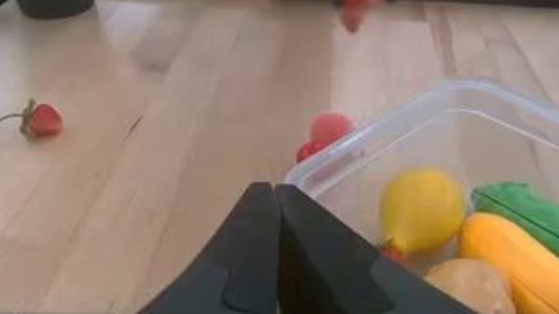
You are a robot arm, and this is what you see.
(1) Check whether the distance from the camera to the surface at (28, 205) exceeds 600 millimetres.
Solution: No.
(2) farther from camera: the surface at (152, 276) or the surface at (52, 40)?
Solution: surface at (52, 40)
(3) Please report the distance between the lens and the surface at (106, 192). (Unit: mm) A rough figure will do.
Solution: 340
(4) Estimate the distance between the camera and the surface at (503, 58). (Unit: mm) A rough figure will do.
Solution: 506
